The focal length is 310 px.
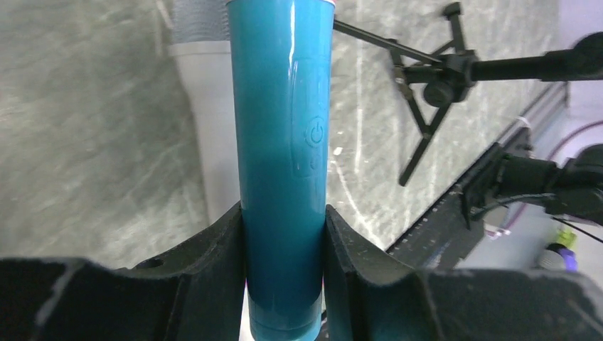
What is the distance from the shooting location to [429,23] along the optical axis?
0.305 m

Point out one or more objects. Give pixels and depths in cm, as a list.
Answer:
- blue microphone [284, 128]: 9.7 cm
- white microphone [202, 106]: 16.0 cm

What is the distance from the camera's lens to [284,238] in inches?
4.26

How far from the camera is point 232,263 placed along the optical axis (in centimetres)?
9.7

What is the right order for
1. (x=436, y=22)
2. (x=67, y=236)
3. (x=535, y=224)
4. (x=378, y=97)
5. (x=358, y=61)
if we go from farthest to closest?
(x=535, y=224), (x=436, y=22), (x=378, y=97), (x=358, y=61), (x=67, y=236)

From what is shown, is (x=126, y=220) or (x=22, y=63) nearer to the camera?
(x=22, y=63)

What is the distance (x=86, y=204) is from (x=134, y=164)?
3.1 centimetres

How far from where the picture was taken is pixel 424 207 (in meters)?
0.361

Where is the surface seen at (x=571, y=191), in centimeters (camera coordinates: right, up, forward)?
(31.3, -2.2, 35.1)

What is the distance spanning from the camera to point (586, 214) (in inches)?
13.58

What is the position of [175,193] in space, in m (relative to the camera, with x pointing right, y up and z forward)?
(-0.077, -0.013, 0.189)

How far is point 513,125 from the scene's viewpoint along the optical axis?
46.9cm

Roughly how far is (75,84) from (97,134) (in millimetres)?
26

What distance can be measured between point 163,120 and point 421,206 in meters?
0.291

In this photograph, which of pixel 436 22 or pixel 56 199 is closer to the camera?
pixel 56 199

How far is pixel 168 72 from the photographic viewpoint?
175 mm

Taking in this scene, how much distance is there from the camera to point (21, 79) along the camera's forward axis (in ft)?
0.457

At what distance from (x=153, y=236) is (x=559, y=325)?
19.5 cm
